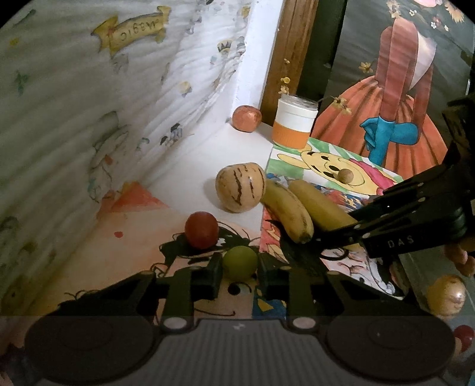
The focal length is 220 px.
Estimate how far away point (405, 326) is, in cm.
4.6
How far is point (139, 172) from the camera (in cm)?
18.0
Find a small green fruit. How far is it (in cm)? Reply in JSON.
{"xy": [240, 260], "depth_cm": 14.6}
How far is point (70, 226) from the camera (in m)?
0.105
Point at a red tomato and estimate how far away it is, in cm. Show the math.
Position in the image: (202, 228)
Edge pixels: (201, 211), (201, 249)
Apparent span = 249 - 211 = 38 px
Actual span ≈ 3.1 cm
Distance = focal length * actual span / apparent span = 220 * 3.1 / 38 = 17.9 cm
